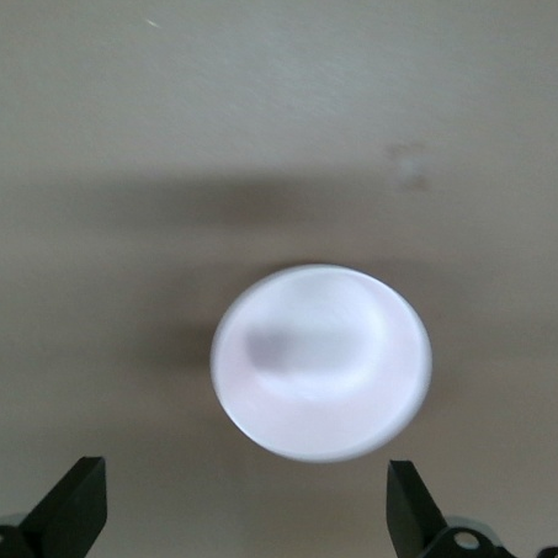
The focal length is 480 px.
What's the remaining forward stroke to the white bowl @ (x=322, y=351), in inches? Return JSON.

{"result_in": 6.1}

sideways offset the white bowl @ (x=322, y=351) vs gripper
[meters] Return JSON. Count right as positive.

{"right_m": 0.039}

